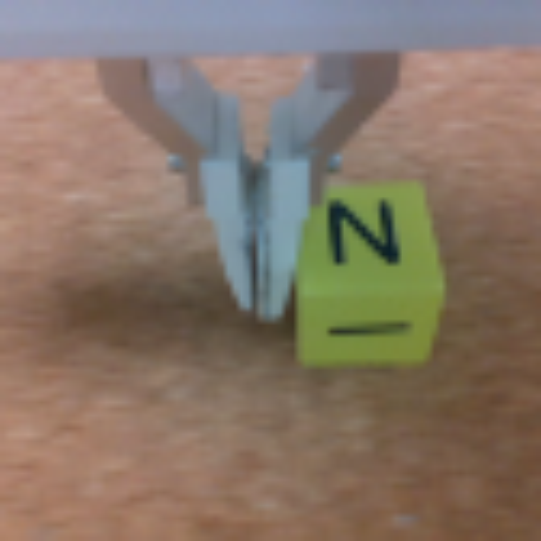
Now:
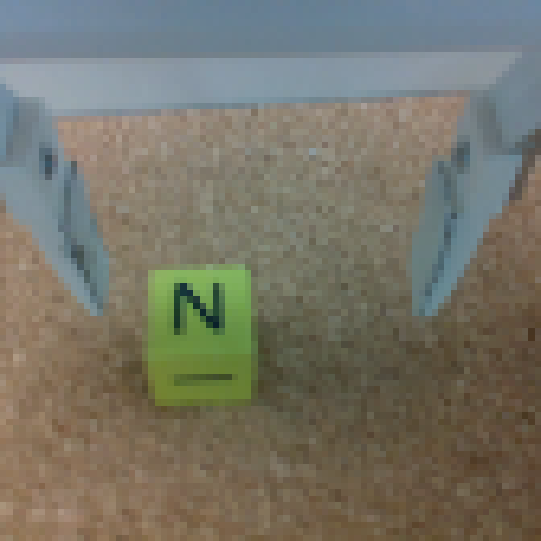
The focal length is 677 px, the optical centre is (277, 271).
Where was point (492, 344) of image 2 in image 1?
out of view
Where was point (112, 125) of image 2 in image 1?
out of view
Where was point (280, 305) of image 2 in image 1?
out of view
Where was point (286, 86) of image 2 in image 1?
out of view
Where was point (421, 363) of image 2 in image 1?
out of view
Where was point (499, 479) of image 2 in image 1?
out of view
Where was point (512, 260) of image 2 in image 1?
out of view
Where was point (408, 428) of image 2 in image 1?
out of view
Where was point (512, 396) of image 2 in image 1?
out of view
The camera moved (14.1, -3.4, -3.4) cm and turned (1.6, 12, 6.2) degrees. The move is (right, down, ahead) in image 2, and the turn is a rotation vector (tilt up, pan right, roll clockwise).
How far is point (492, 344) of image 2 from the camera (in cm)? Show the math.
Match in image 1: out of view, so can't triangulate
Estimated depth ~ 26.1 cm
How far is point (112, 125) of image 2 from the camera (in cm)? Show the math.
Match in image 1: out of view, so can't triangulate
Estimated depth ~ 32.8 cm
